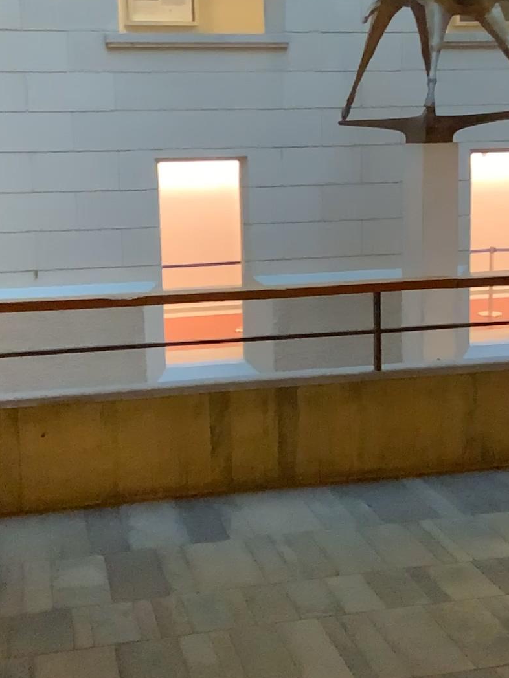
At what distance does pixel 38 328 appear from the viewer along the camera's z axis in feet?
15.1

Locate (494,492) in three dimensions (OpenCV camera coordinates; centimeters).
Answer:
(108, 69, 466)

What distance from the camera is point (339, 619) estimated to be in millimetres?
3430

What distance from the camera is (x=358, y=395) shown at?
16.0 ft

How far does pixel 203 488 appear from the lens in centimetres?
474

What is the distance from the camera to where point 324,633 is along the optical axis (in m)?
3.33

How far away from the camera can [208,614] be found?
3491mm

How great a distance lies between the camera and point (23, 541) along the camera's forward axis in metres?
4.19

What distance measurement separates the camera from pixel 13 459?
4.53 meters

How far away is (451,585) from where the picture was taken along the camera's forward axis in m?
3.67
